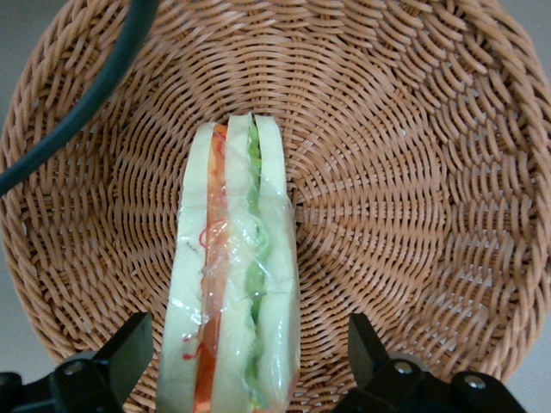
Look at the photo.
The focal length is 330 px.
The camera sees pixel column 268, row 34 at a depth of 0.20 metres.
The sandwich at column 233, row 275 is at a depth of 0.13 metres.
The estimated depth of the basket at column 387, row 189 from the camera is 0.20 metres.
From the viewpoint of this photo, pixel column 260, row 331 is 0.12 metres away.
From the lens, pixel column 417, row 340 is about 0.20 metres away.
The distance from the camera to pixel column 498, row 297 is 0.17 metres.
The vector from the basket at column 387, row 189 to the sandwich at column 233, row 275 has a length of 0.12 metres.
